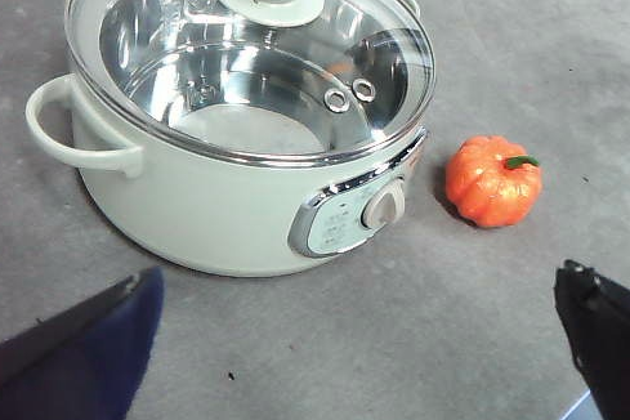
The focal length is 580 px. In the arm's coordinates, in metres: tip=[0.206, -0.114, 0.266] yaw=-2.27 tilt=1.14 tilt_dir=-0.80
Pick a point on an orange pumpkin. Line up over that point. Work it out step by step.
Orange pumpkin: at (491, 177)
Going straight down, the gripper lands: below the picture
Offset right in the picture ≈ 0.153 m
Offset up in the picture ≈ 0.255 m
Picture right, in the arm's axes = (cos(yaw), sin(yaw)) = (cos(-2.27), sin(-2.27)) = (-0.644, -0.765)
Picture up, in the arm's axes = (-sin(yaw), cos(yaw)) = (0.765, -0.644)
Move = offset right × picture right + offset up × picture up = 0.153 × (-0.644, -0.765) + 0.255 × (0.765, -0.644) = (0.097, -0.281) m
Goal = tip + move = (0.206, -0.114) + (0.097, -0.281) = (0.303, -0.395) m
Length of the move = √(0.097² + (-0.281)²) = 0.297 m
Lined up to begin with (within 0.02 m)? 0.297 ≥ 0.02, so no
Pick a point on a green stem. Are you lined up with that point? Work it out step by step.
Green stem: at (512, 162)
Going straight down, the gripper lands: below the picture
Offset right in the picture ≈ 0.169 m
Offset up in the picture ≈ 0.266 m
Picture right, in the arm's axes = (cos(yaw), sin(yaw)) = (cos(-2.27), sin(-2.27)) = (-0.644, -0.765)
Picture up, in the arm's axes = (-sin(yaw), cos(yaw)) = (0.765, -0.644)
Move = offset right × picture right + offset up × picture up = 0.169 × (-0.644, -0.765) + 0.266 × (0.765, -0.644) = (0.095, -0.301) m
Goal = tip + move = (0.206, -0.114) + (0.095, -0.301) = (0.301, -0.415) m
Length of the move = √(0.095² + (-0.301)²) = 0.316 m
Lined up (within 0.02 m)? 0.316 ≥ 0.02, so no
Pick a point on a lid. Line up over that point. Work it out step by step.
Lid: at (248, 48)
Going straight down, the gripper lands: below the picture
Offset right in the picture ≈ -0.059 m
Offset up in the picture ≈ 0.342 m
Picture right, in the arm's axes = (cos(yaw), sin(yaw)) = (cos(-2.27), sin(-2.27)) = (-0.644, -0.765)
Picture up, in the arm's axes = (-sin(yaw), cos(yaw)) = (0.765, -0.644)
Move = offset right × picture right + offset up × picture up = -0.059 × (-0.644, -0.765) + 0.342 × (0.765, -0.644) = (0.300, -0.175) m
Goal = tip + move = (0.206, -0.114) + (0.300, -0.175) = (0.506, -0.289) m
Length of the move = √(0.300² + (-0.175)²) = 0.347 m
Lined up to begin with (within 0.02 m)? 0.347 ≥ 0.02, so no
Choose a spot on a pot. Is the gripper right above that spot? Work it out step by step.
Pot: at (245, 89)
Going straight down, the gripper lands: below the picture
Offset right in the picture ≈ -0.058 m
Offset up in the picture ≈ 0.338 m
Picture right, in the arm's axes = (cos(yaw), sin(yaw)) = (cos(-2.27), sin(-2.27)) = (-0.644, -0.765)
Picture up, in the arm's axes = (-sin(yaw), cos(yaw)) = (0.765, -0.644)
Move = offset right × picture right + offset up × picture up = -0.058 × (-0.644, -0.765) + 0.338 × (0.765, -0.644) = (0.296, -0.173) m
Goal = tip + move = (0.206, -0.114) + (0.296, -0.173) = (0.502, -0.287) m
Length of the move = √(0.296² + (-0.173)²) = 0.343 m
Lined up (within 0.02 m)? 0.343 ≥ 0.02, so no
